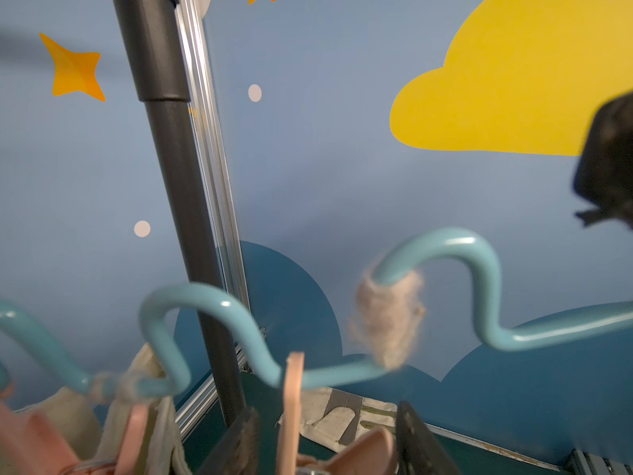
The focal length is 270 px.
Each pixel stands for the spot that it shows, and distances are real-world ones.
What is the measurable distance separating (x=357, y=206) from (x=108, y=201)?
35.4 cm

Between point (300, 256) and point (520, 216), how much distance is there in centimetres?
36.3

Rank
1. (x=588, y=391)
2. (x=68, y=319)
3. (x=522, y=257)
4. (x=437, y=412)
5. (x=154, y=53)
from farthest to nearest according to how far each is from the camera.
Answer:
(x=437, y=412) > (x=588, y=391) > (x=522, y=257) > (x=68, y=319) > (x=154, y=53)

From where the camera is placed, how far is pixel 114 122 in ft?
1.22

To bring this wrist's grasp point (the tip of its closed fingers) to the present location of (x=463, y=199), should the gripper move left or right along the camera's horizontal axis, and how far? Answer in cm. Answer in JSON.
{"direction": "right", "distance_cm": 20.6}

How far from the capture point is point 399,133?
38.3cm

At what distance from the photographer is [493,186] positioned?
35.5 cm

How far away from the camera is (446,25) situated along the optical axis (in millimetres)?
325

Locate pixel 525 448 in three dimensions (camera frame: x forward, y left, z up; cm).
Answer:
(48.0, -41.4, -38.7)

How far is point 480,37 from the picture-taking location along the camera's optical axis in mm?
316

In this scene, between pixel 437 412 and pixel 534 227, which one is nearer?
pixel 534 227

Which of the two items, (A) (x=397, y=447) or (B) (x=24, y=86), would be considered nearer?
(A) (x=397, y=447)

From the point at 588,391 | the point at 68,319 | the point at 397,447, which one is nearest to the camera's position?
the point at 397,447

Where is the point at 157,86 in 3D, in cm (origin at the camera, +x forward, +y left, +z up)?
(14.5, 8.1, 7.1)

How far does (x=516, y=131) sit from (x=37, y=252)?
0.57 meters

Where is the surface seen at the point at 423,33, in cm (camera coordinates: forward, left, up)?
(33.7, -13.1, 23.1)

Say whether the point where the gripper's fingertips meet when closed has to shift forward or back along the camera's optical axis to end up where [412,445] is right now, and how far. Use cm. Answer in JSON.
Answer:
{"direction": "back", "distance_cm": 2.1}

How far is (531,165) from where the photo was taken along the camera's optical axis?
332mm

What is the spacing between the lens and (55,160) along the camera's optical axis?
318mm

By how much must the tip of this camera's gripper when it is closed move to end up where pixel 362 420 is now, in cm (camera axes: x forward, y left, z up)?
(43.0, -9.3, -29.5)

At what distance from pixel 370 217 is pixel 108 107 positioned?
0.39m

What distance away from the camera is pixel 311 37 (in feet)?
1.28

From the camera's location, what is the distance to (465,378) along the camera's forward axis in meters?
0.49

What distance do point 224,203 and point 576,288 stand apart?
59.6 cm

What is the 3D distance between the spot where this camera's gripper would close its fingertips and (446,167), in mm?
364

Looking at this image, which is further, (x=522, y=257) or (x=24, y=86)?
(x=522, y=257)

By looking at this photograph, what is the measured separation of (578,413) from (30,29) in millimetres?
899
